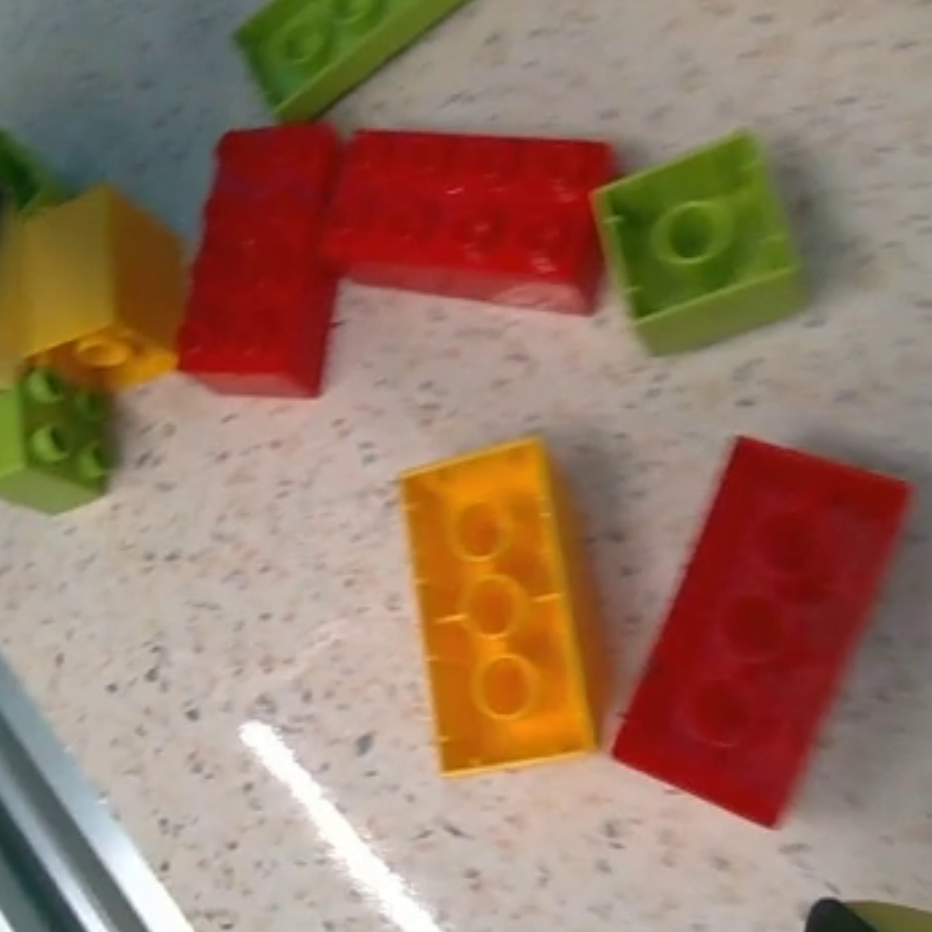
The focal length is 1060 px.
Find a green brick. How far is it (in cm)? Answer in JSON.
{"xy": [705, 261], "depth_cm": 20.2}
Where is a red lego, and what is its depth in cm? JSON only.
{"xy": [788, 568], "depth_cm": 18.5}
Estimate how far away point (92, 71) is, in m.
0.315
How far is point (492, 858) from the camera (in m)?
0.222
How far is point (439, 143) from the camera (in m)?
0.233
